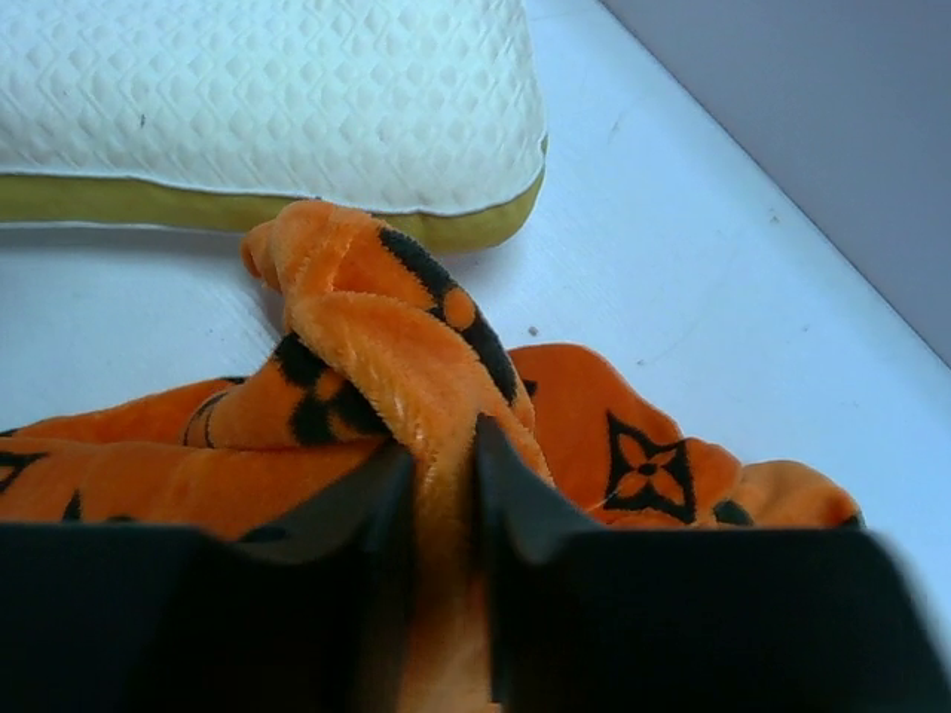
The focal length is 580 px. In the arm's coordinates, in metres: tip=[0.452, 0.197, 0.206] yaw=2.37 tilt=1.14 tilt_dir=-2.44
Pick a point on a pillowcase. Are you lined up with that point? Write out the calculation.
Pillowcase: at (387, 357)
Where the gripper would land if lowered straight down: (451, 430)
Gap right in the image ≈ -0.019 m
Gap up in the image ≈ 0.012 m
Image right, in the arm's axes = (cos(yaw), sin(yaw)) = (cos(2.37), sin(2.37)) = (-0.717, 0.697)
Image up, in the arm's axes = (-sin(yaw), cos(yaw)) = (-0.697, -0.717)
Move = gap right × image right + gap up × image up = -0.019 × (-0.717, 0.697) + 0.012 × (-0.697, -0.717) = (0.005, -0.022) m
Target = tip + move = (0.452, 0.197) + (0.005, -0.022) = (0.457, 0.175) m
Length of the move = √(0.005² + (-0.022)²) = 0.023 m
Lined up (within 0.02 m)? 0.023 ≥ 0.02, so no
